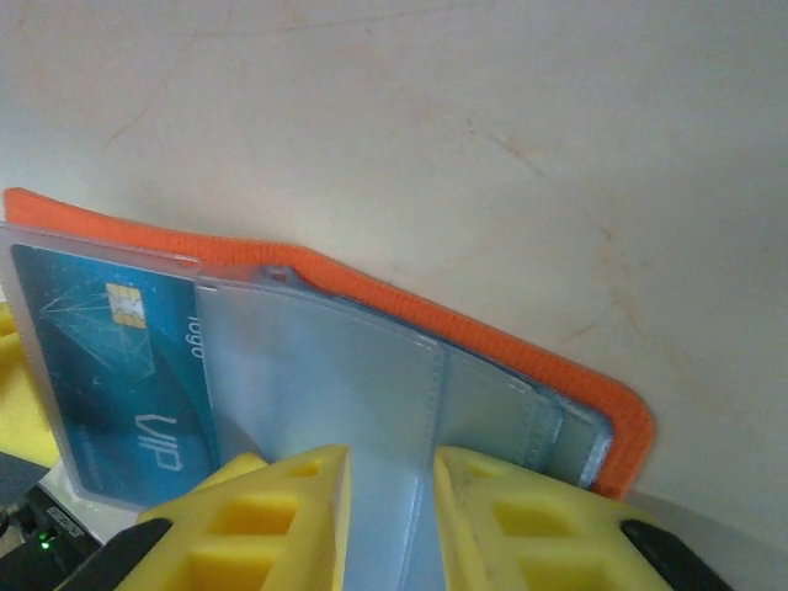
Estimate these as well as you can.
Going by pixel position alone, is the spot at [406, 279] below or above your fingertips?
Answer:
above
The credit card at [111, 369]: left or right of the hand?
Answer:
left
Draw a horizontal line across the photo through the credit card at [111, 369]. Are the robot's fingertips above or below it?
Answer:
below
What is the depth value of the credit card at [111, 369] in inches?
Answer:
4.7
